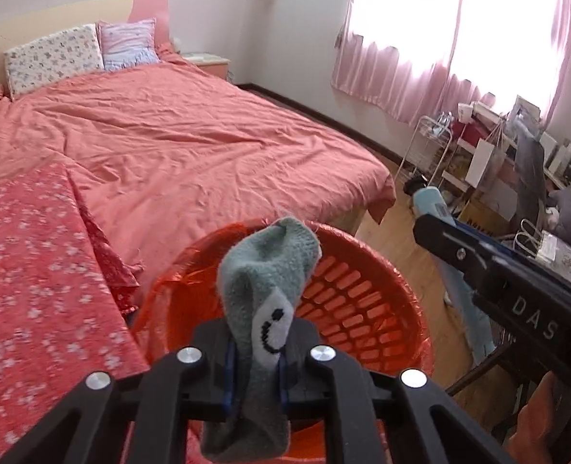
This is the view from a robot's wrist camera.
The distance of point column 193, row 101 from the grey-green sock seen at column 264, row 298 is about 133.3 centimeters.
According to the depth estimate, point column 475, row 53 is 137.3 centimeters from the camera.
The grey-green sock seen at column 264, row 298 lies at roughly 8.6 centimeters from the camera.
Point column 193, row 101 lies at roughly 120.1 centimeters from the camera.
